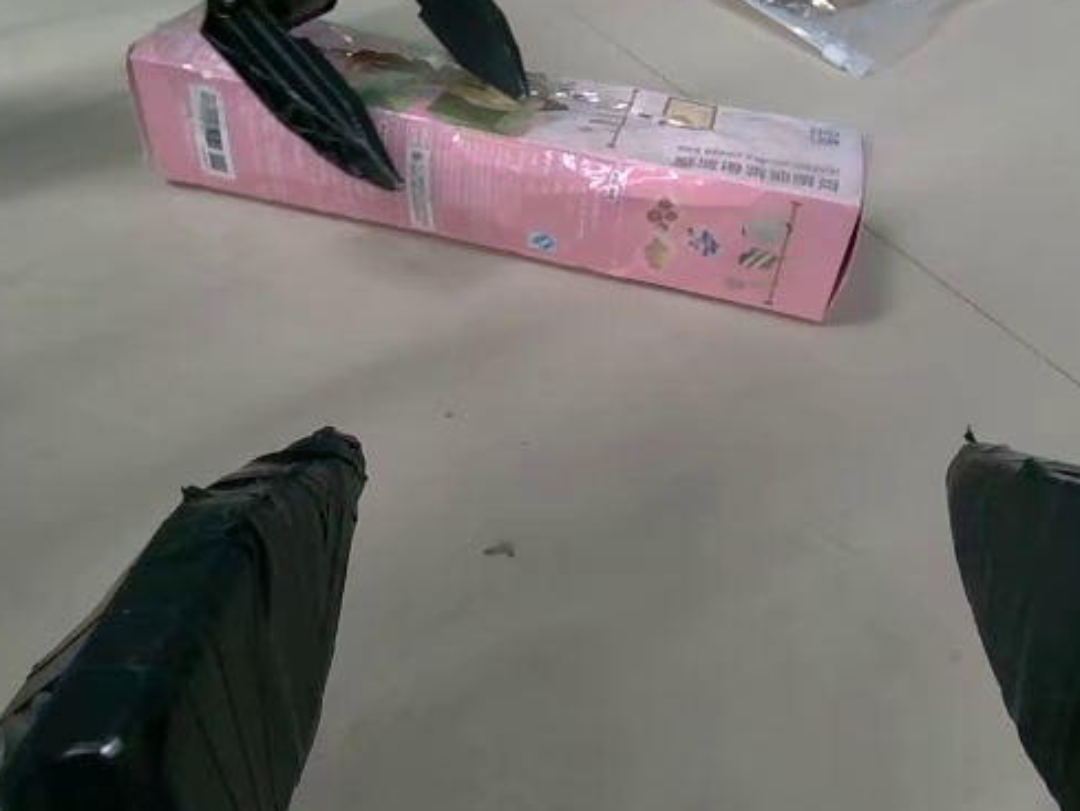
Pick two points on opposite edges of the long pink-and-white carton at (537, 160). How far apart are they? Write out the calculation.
True size ~ 26.4 cm
Edges: (130, 72), (857, 230)
Apparent size = sqrt((857 - 130)**2 + (230 - 72)**2) = 744 px
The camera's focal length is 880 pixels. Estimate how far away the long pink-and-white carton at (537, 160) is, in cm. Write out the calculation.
Distance = focal length * true size / apparent size = 880 * 26.4 / 744 = 31.2 cm
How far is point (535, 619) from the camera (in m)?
0.230
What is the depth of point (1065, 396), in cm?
29.4
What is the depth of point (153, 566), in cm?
6.6
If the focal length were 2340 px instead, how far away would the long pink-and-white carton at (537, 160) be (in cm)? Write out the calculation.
Distance = focal length * true size / apparent size = 2340 * 26.4 / 744 = 83.0 cm
